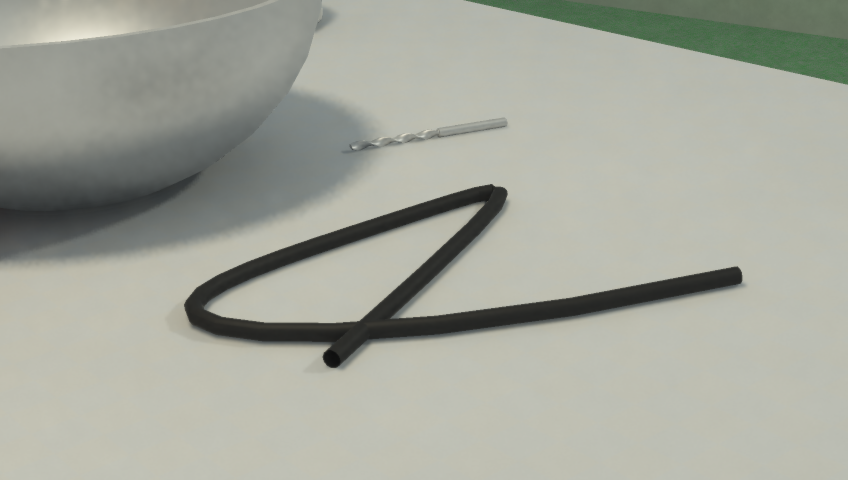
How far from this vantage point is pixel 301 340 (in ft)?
1.219

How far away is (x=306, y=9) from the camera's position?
1.521 ft

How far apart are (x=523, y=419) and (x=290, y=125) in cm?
25.0

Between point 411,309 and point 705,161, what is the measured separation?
153mm

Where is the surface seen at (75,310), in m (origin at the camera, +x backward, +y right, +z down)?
(-0.398, -0.099, 0.020)

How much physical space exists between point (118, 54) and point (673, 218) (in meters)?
0.178

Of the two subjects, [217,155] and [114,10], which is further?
[114,10]

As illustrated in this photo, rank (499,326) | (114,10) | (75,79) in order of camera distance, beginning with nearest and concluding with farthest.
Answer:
(499,326)
(75,79)
(114,10)

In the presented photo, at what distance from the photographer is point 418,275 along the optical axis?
39.9cm

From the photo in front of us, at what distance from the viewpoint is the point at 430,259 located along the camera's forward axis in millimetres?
409

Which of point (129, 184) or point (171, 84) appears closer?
point (171, 84)

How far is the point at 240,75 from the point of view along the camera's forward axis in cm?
44.0

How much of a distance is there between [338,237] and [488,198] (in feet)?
0.196

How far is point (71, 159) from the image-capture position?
42.8cm

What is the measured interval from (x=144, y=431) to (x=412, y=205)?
15.7 cm

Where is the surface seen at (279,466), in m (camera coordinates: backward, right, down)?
(-0.315, -0.032, 0.051)

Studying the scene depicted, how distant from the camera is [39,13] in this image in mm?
567

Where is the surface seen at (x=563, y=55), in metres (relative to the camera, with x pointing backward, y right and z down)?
(-0.635, 0.063, -0.083)

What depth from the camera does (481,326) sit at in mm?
374

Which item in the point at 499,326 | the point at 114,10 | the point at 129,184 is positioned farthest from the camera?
the point at 114,10

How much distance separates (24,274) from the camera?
0.424 metres

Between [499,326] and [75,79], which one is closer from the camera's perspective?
[499,326]

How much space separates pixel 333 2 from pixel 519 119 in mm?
238
